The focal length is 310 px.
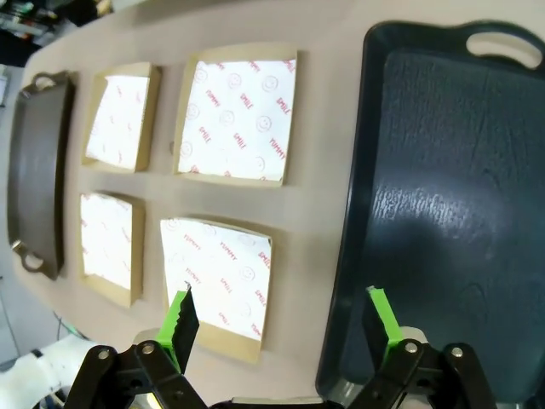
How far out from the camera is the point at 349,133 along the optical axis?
0.288 meters

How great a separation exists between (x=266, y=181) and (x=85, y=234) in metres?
0.310

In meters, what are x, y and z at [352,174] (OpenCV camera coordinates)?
(0.069, -0.032, 0.262)

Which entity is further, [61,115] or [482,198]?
[61,115]

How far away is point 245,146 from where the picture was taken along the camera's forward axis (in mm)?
329

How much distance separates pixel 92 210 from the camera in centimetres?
40.6

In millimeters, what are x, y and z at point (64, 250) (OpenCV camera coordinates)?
(-392, 73, 485)

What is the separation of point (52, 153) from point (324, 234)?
0.522 m

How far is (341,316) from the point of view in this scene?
28.8cm

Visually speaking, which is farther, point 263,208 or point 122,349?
point 122,349

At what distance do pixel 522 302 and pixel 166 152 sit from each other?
0.442 meters

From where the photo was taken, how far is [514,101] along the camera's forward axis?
21.7cm

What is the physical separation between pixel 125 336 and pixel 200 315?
0.179 m

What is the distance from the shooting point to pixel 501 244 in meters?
0.234

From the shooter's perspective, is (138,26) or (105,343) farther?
(105,343)

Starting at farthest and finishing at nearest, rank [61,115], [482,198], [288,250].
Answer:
[61,115] → [288,250] → [482,198]

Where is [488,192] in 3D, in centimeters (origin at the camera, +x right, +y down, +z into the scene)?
(19.8, -1.7, 23.6)

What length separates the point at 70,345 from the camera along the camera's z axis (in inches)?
24.43

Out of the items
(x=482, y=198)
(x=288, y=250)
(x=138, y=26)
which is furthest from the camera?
(x=138, y=26)

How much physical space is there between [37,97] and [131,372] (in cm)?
71.2

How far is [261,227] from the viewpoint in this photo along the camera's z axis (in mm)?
330

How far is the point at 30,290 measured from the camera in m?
0.578

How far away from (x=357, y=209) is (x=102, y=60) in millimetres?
462
